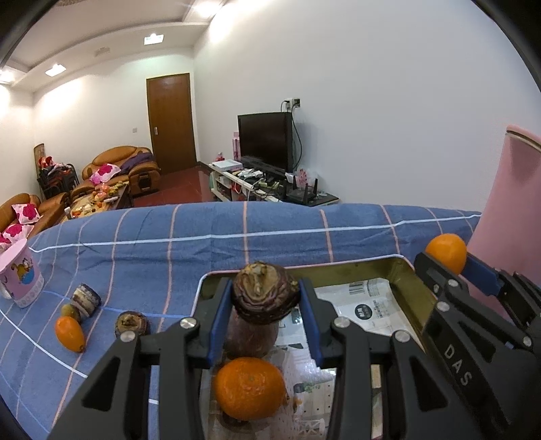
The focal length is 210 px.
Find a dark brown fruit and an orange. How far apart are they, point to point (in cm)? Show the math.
Dark brown fruit: at (265, 292), depth: about 10.2 cm
Orange: at (249, 387), depth: about 9.7 cm
Gap across the image: about 6.2 cm
Depth gap = 10.2 - 9.7 = 0.5 cm
Straight-line distance = sqrt(gap across the image^2 + depth gap^2) = sqrt(6.2^2 + 0.5^2) = 6.2 cm
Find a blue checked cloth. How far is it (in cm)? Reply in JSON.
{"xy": [145, 260], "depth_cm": 21.7}
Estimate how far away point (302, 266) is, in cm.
17.7
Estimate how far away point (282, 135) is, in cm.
136.1
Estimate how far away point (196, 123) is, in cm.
364.3
